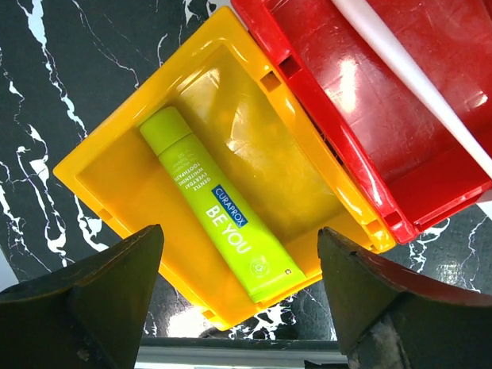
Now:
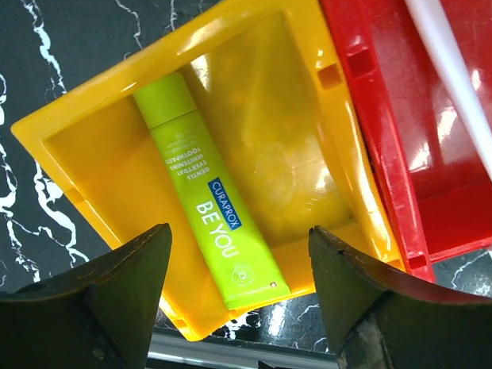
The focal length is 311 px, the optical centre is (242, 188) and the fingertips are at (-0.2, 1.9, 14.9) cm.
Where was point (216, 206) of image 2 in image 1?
[222, 209]
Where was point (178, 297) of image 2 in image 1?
[204, 293]
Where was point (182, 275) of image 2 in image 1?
[204, 274]
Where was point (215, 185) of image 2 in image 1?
[218, 191]
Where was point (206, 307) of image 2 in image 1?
[232, 302]
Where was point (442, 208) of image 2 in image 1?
[429, 174]
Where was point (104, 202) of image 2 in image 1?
[129, 217]
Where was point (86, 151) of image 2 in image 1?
[109, 180]
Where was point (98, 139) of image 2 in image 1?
[118, 170]
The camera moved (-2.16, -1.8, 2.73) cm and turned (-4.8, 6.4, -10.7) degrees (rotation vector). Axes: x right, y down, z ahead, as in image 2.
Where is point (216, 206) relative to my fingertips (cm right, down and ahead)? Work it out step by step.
In image 1: (222, 209)
Lens distortion: small
With the camera's turn undone = (222, 209) rotated by (4.8, -6.4, 10.7) degrees = (186, 176)
Parallax in x = 186 − 216 = -30 px
Pixels from centre = 186 − 242 = -56 px
Depth = (focal length × move right − pixels from centre × move ahead) ÷ parallax = (311 × (-2.16) − (-56) × 2.73) ÷ (-30) = (-671.76 − (-152.88)) ÷ (-30) = -518.88 ÷ (-30) = 17.3 cm
Right of the camera = (x − centre x) × depth ÷ focal length = (216 − 242) × 17.3 ÷ 311 = -1.4 cm
Down from the camera = (y − centre y) × depth ÷ focal length = (206 − 188) × 17.3 ÷ 311 = 1.0 cm
From the fingertips = (right, down, depth) − fingertips = (-1.4, 1.0, 17.3) − (-0.2, 1.9, 14.9) = (-1.2, -0.9, 2.4) cm
Between the fingers? no
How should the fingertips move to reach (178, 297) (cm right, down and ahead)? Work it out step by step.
In image 1: (204, 293)
Lens distortion: small
With the camera's turn undone = (204, 293) rotated by (4.8, -6.4, 10.7) degrees = (153, 255)
Parallax in y = 255 − 297 = -42 px
Pixels from centre = 255 − 188 = 67 px
Depth = (focal length × move down − pixels from centre × move ahead) ÷ parallax = (311 × (-1.8) − 67 × 2.73) ÷ (-42) = (-559.8 − 182.91) ÷ (-42) = -742.71 ÷ (-42) = 17.7 cm
Right of the camera = (x − centre x) × depth ÷ focal length = (178 − 242) × 17.7 ÷ 311 = -3.6 cm
Down from the camera = (y − centre y) × depth ÷ focal length = (297 − 188) × 17.7 ÷ 311 = 6.2 cm
From the fingertips = (right, down, depth) − fingertips = (-3.6, 6.2, 17.7) − (-0.2, 1.9, 14.9) = (-3.4, 4.3, 2.8) cm
Between the fingers? no
